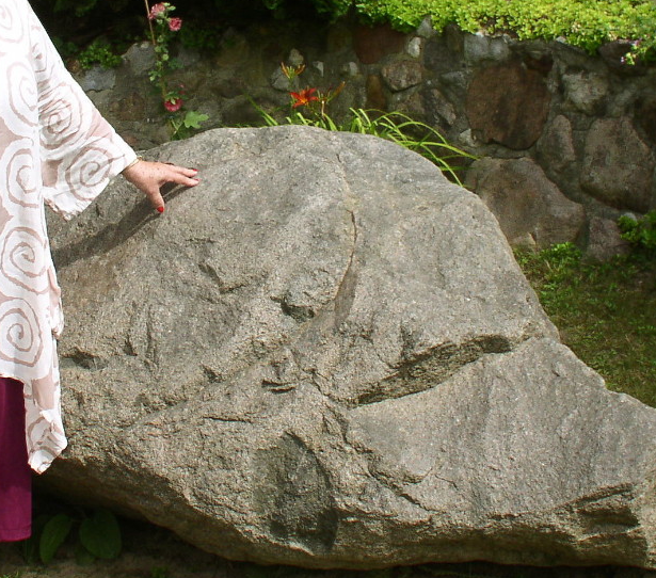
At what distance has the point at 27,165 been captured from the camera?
2578 mm

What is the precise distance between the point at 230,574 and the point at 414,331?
3.02 ft

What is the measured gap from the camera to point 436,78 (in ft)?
16.2

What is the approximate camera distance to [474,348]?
2.81m

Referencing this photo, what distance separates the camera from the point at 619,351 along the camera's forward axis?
13.5 ft

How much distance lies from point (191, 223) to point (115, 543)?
0.96m

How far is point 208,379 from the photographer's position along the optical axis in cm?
277

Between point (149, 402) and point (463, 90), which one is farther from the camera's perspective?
point (463, 90)

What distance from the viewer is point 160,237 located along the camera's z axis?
3.00 metres

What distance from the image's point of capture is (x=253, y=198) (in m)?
3.02

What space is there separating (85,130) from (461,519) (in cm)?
136

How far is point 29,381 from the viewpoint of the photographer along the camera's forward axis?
2.66m

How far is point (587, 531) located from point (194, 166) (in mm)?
1468

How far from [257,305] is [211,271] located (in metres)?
0.17

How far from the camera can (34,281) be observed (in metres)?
2.61

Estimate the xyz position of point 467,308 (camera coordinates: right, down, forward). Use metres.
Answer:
(0.36, 0.05, 2.84)

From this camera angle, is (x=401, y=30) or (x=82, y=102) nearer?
(x=82, y=102)

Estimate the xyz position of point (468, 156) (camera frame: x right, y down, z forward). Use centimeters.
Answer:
(63, -59, 491)

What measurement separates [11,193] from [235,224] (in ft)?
2.12

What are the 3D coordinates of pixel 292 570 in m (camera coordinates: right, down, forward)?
(-0.10, 0.78, 3.08)

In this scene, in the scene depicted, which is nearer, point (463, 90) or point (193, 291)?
point (193, 291)
